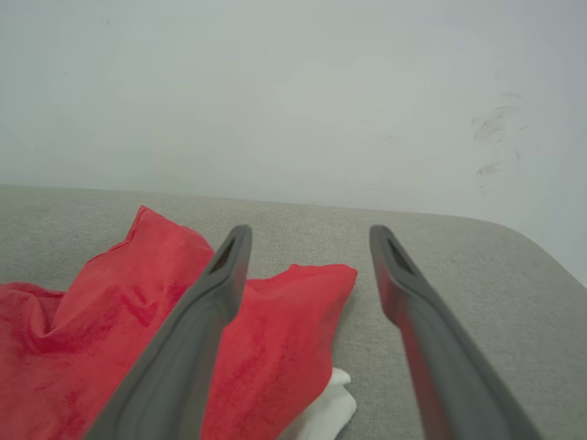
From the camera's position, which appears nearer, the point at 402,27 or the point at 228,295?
the point at 228,295

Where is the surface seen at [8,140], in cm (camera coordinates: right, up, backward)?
(-65.3, 18.3, -68.2)

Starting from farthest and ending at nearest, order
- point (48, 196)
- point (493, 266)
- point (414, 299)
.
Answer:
point (48, 196)
point (493, 266)
point (414, 299)

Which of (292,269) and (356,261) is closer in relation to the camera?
(292,269)

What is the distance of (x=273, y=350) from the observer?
0.577 ft

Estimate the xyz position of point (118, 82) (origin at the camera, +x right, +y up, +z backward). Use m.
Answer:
(-0.344, 0.271, -0.590)

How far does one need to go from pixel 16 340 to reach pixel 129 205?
26.0 centimetres

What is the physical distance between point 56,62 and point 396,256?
0.773 metres

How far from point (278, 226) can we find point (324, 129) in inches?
11.27

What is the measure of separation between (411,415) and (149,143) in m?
0.660

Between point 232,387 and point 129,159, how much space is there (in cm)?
64.1

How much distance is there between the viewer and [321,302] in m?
0.216

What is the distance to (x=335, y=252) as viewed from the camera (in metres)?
0.341

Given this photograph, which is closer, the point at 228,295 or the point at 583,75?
the point at 228,295

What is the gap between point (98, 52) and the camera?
0.568m

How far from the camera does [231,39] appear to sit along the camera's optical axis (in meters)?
0.532

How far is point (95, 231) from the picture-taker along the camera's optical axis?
36.0cm

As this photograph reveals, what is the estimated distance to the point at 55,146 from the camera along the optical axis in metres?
0.674

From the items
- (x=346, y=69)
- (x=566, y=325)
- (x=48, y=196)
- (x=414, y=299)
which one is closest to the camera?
(x=414, y=299)

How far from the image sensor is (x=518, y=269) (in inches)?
13.21

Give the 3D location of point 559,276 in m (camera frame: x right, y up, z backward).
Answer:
(0.312, -0.067, -0.329)

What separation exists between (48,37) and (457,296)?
812mm

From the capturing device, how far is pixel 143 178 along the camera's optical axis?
68.6cm
